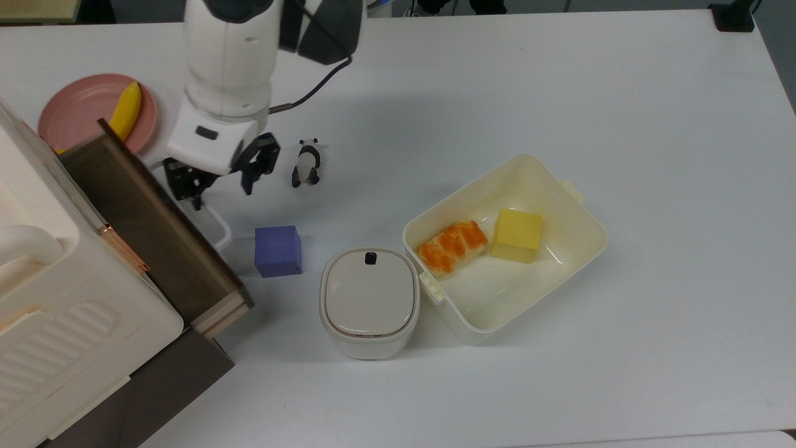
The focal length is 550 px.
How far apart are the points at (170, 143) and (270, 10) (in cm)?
17.3
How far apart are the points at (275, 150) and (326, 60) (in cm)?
15.5
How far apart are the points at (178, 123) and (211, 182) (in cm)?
14.0
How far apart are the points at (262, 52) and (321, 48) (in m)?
0.09
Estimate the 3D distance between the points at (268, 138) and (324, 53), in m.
0.17
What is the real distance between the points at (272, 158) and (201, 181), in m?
0.09
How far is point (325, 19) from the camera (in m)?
0.56
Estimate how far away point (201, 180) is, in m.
0.69
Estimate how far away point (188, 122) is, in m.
0.56
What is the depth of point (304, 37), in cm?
57.2
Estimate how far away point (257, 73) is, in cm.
51.9
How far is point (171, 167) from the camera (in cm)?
65.2
